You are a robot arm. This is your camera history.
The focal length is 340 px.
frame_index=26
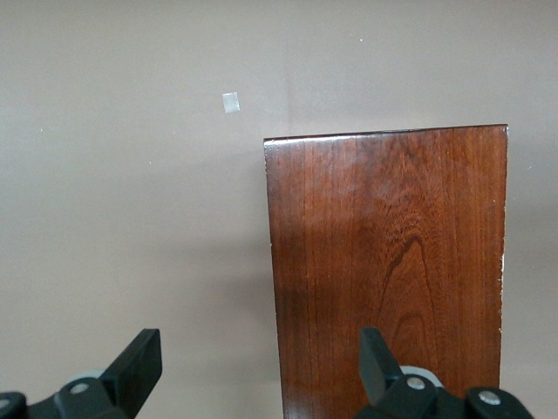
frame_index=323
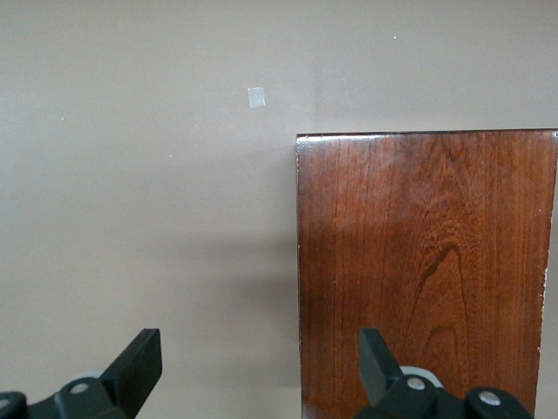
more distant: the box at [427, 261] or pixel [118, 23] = Pixel [118, 23].
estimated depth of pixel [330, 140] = 33cm.
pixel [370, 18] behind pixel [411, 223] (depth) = 17cm.
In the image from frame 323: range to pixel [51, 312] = 59cm.
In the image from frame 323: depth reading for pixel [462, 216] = 34cm.
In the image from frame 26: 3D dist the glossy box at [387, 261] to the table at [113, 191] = 46cm.
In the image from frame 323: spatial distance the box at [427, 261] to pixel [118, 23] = 56cm.
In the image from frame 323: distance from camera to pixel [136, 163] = 55cm.
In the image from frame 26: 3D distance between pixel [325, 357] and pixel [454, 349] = 15cm.
